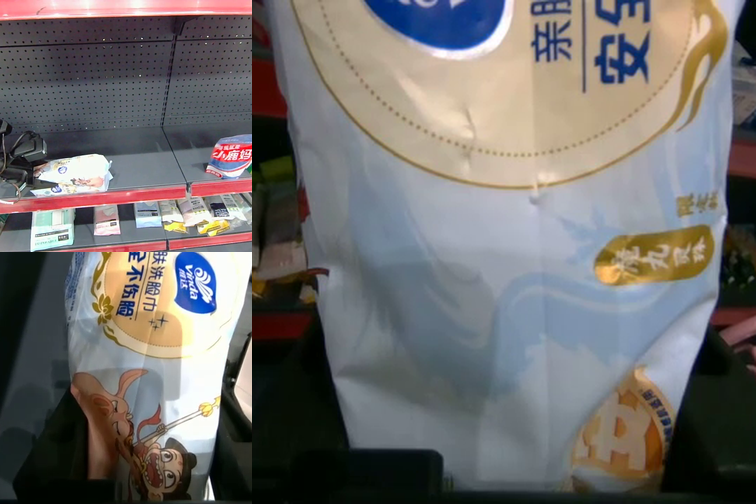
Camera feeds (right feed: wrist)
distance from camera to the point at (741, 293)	104.2 cm.
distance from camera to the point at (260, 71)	32.9 cm.
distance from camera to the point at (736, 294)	103.4 cm.
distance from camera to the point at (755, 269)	110.1 cm.
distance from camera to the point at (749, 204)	118.1 cm.
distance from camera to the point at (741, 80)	50.9 cm.
